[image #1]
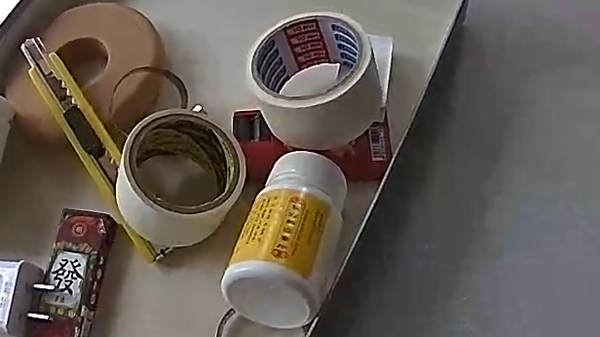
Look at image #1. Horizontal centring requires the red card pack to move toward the right.
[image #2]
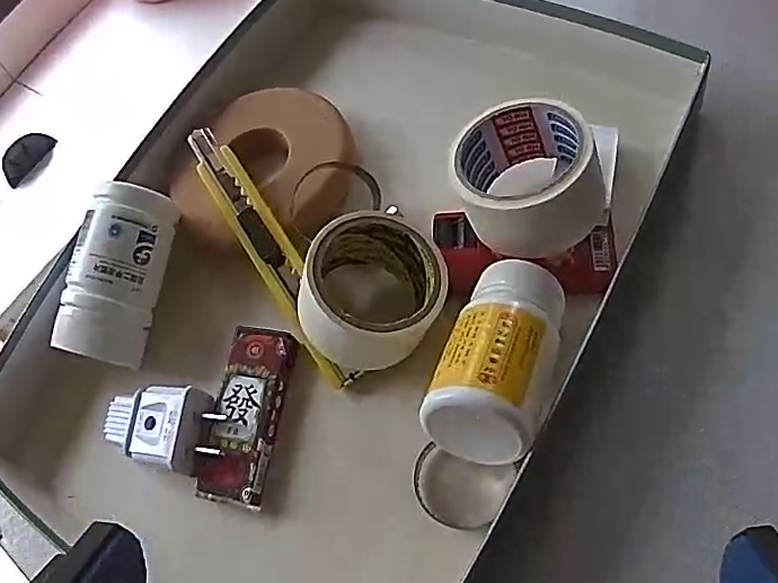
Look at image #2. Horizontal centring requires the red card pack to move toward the right.
